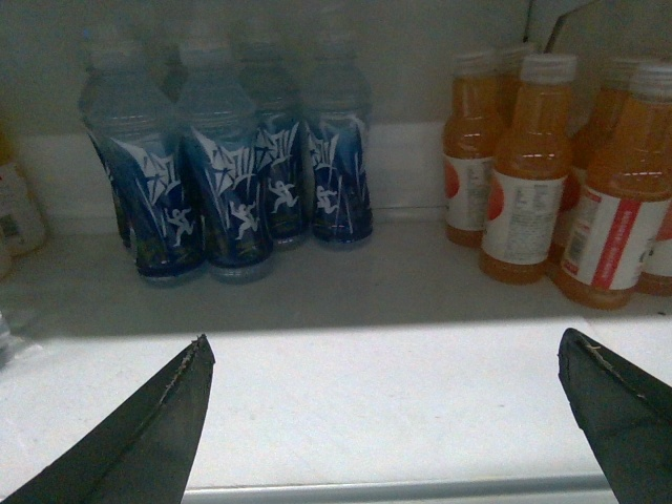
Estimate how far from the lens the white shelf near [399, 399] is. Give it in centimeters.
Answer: 29 cm
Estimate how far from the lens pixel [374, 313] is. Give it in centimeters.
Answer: 38 cm
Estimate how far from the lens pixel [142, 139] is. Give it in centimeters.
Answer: 35 cm
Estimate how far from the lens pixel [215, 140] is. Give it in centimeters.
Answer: 35 cm
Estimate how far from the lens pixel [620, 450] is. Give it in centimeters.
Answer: 8 cm
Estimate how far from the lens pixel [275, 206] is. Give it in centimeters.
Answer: 45 cm
